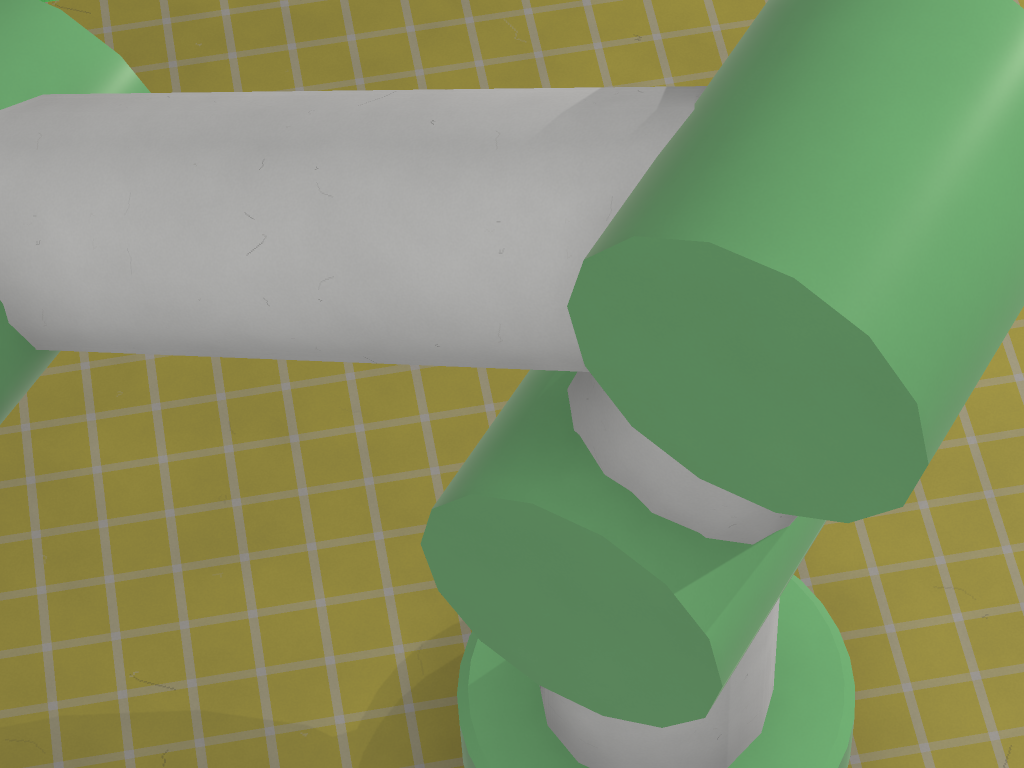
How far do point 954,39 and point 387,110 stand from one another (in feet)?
0.559

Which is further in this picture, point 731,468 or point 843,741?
point 843,741

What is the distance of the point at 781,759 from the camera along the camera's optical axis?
1.079 metres

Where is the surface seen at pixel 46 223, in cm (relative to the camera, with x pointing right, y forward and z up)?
(-14.0, 94.2, 4.8)

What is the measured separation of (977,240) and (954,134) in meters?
0.028

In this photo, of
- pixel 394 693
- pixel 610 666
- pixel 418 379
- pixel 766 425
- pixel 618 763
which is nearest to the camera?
pixel 766 425

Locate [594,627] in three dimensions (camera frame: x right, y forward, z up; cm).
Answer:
(2.6, 96.6, -7.5)

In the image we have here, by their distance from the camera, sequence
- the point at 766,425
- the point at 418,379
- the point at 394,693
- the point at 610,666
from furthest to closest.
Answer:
1. the point at 418,379
2. the point at 394,693
3. the point at 610,666
4. the point at 766,425

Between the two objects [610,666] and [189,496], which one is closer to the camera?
[610,666]

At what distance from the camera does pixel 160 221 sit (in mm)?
920

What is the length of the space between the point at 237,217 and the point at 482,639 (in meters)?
0.182

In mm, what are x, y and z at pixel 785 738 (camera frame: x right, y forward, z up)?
(95, 1083, -123)

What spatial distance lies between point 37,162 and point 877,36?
0.889 ft

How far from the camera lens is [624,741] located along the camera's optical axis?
105.1cm

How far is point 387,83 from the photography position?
131.9cm

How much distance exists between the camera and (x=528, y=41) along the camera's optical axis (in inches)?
52.40

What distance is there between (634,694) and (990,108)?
25.1 cm

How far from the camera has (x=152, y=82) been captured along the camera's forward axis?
4.343ft

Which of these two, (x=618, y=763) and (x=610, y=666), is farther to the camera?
(x=618, y=763)

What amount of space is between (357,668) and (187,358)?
161 millimetres

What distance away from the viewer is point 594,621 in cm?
96.3

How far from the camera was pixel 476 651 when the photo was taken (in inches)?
43.65

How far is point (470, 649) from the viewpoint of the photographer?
1111mm
